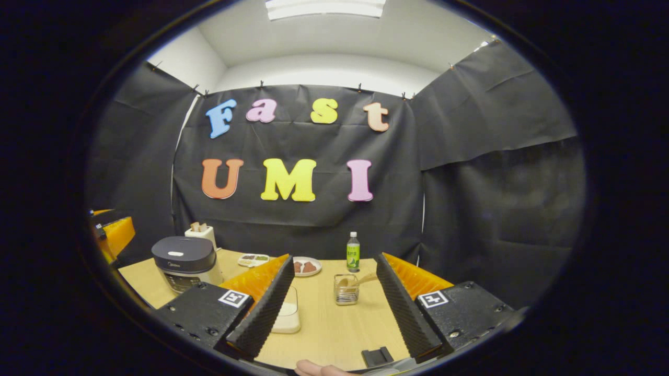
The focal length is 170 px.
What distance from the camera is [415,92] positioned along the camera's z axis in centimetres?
133.8

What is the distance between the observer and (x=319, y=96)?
3.738ft

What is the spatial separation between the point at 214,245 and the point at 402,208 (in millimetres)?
1211

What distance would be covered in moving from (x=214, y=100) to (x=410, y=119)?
1643 millimetres

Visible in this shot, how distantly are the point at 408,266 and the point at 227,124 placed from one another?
131.3 centimetres

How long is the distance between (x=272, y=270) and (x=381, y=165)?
1091mm

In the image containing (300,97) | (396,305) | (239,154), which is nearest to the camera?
(396,305)

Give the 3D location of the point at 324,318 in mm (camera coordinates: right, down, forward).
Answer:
(-33, 409, 347)

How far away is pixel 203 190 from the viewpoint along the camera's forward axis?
820 millimetres

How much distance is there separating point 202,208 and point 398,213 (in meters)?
1.28

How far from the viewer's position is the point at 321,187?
42.04 inches

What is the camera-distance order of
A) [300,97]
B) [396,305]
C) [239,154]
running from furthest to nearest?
[300,97]
[239,154]
[396,305]

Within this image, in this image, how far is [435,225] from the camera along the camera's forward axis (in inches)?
37.36

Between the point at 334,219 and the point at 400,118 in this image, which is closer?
the point at 334,219

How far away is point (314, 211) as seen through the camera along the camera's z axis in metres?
1.03

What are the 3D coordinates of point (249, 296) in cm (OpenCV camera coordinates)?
(-4.7, 6.4, 6.4)

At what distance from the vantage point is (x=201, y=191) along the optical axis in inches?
31.95

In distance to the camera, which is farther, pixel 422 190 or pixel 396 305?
pixel 422 190

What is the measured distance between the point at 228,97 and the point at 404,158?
1483 millimetres

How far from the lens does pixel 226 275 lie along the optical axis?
0.51 meters

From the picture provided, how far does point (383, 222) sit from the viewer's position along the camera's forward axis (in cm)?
106.1

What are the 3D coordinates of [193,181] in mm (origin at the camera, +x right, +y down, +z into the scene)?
(-916, -77, 785)

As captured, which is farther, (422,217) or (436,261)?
(422,217)
